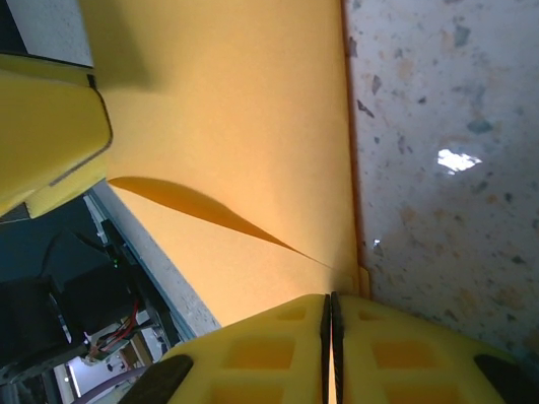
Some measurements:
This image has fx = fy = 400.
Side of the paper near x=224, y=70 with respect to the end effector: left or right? left
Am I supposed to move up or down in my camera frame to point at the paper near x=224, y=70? up
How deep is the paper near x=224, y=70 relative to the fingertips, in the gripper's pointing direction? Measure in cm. approximately 2.5 centimetres
